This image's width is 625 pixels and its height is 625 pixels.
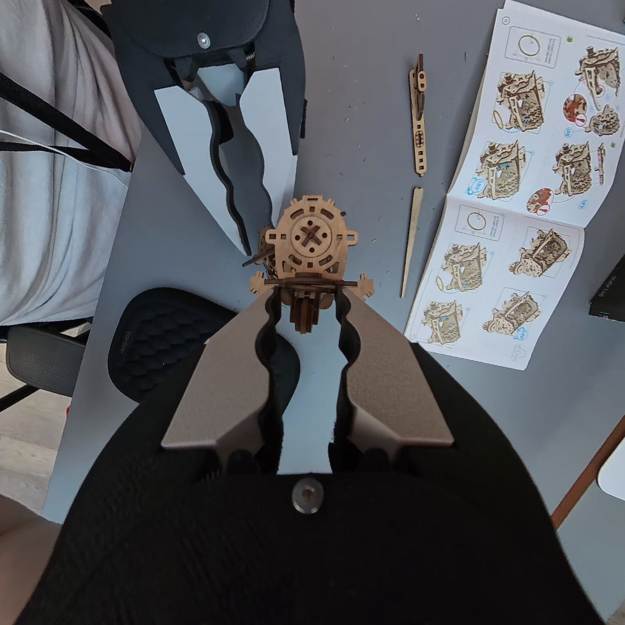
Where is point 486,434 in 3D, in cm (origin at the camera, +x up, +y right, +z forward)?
(-3.0, 4.3, 6.5)

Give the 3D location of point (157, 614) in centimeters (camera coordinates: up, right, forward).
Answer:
(-4.3, -2.2, 3.8)

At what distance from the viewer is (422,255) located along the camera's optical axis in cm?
26.0

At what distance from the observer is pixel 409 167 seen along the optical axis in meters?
0.242

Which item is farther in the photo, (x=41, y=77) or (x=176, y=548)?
(x=41, y=77)

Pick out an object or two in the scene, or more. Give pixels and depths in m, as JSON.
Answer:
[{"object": "loose slotted wooden strip", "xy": [418, 115], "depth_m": 0.226}, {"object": "open instruction booklet", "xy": [514, 189], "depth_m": 0.240}]

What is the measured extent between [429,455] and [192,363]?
0.073m

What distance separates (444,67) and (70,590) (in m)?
0.350

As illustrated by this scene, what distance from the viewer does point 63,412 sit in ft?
3.529

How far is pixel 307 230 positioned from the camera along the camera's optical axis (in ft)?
0.481

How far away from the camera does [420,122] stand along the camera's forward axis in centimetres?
23.1

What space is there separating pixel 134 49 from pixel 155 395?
16.9 centimetres

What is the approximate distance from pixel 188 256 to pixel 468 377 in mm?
319

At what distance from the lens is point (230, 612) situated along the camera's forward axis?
38 millimetres

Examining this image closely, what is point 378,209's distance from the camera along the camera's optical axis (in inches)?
9.81

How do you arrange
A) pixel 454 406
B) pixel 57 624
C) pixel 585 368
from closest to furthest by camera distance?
pixel 57 624
pixel 454 406
pixel 585 368

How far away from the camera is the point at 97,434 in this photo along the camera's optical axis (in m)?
0.292

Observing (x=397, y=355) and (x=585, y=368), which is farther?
(x=585, y=368)
